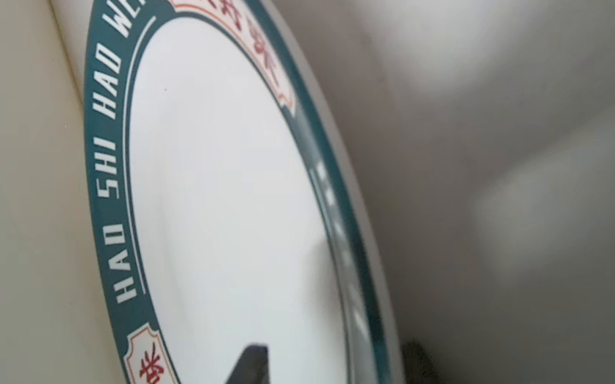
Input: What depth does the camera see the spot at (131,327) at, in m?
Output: About 0.220 meters.
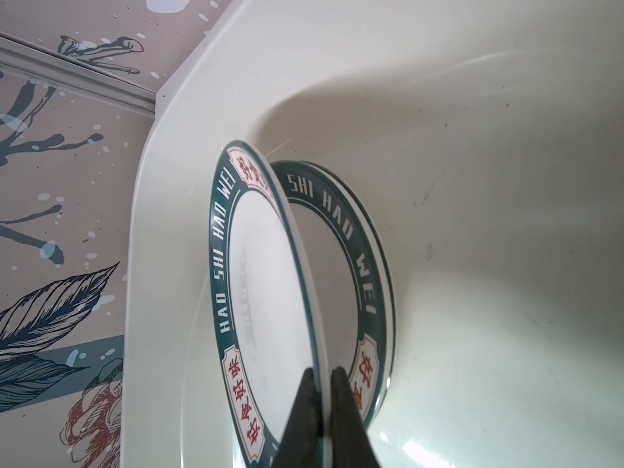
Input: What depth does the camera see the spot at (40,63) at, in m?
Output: About 0.453 meters.
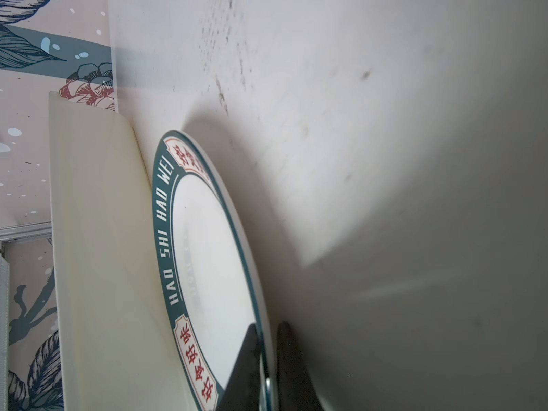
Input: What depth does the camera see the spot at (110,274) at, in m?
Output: About 0.201 meters.
